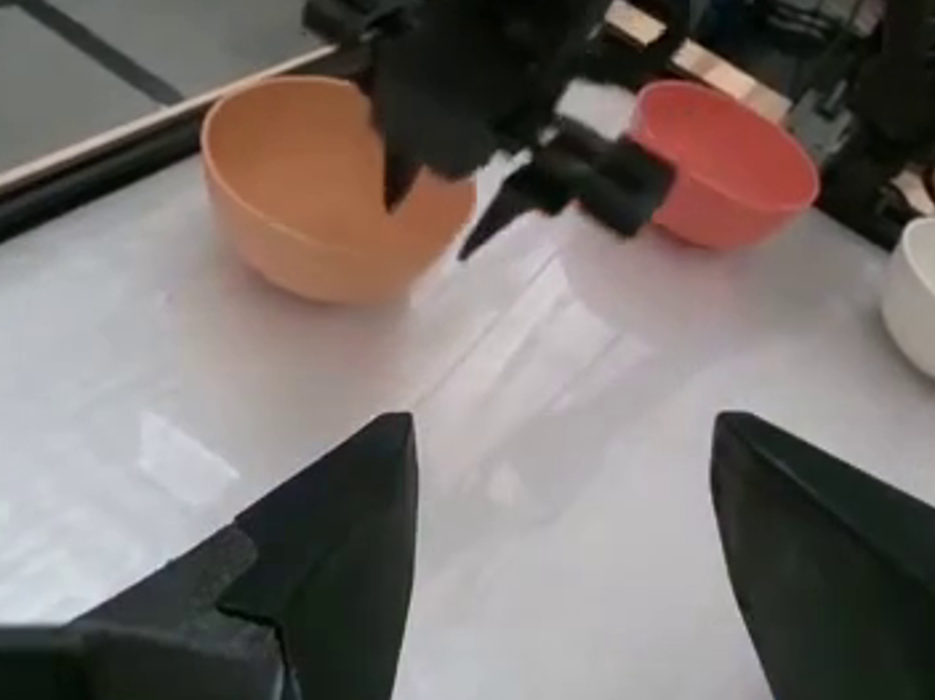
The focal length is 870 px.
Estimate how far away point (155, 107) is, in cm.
196.4
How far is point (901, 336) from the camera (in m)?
0.617
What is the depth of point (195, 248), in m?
0.492
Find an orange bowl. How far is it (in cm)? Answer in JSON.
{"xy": [307, 195], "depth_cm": 52.6}
